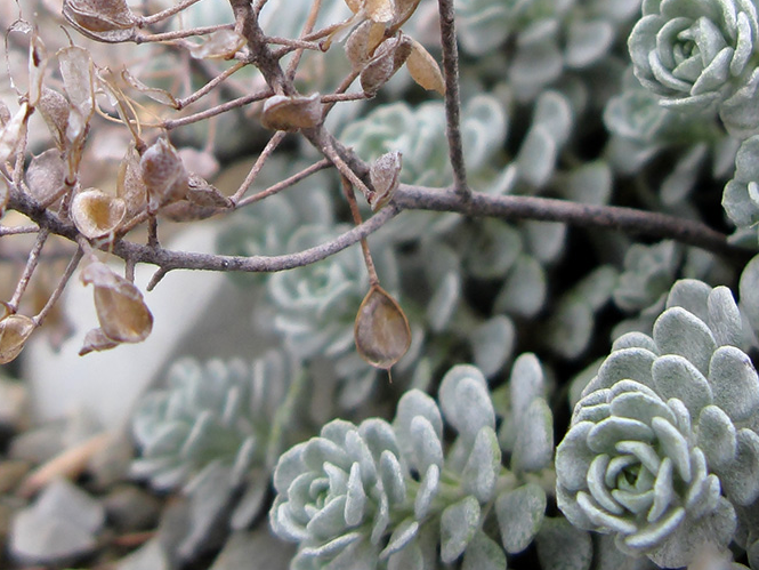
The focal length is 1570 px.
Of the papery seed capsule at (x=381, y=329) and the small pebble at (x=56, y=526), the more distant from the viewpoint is the small pebble.
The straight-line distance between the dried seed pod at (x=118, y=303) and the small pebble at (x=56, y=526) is 5cm.
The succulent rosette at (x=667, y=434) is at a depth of 10cm.
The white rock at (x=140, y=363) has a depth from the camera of 15cm.
